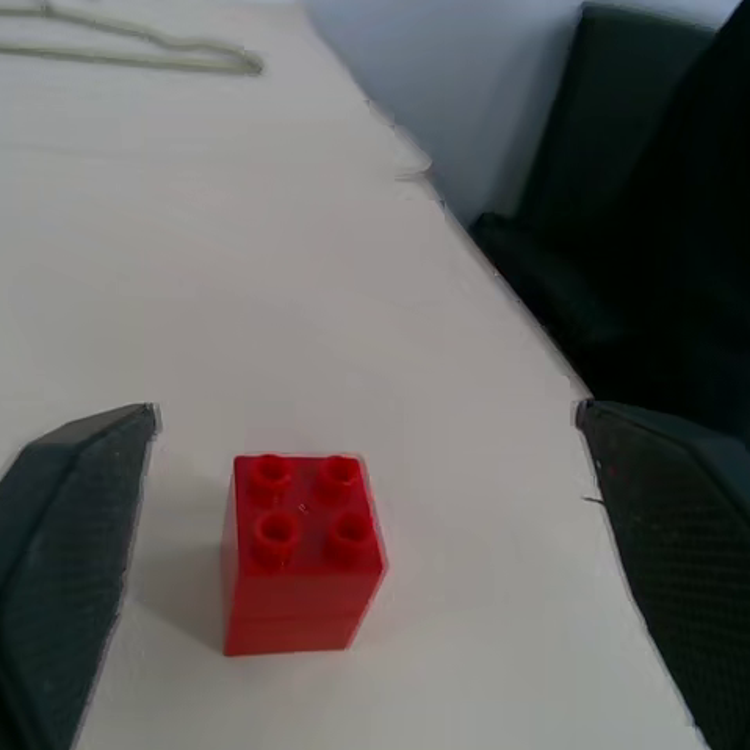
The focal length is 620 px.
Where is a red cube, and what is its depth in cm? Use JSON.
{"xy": [304, 559], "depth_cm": 13.1}
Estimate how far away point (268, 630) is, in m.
0.143
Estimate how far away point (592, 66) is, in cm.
80.3
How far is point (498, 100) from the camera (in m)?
0.862
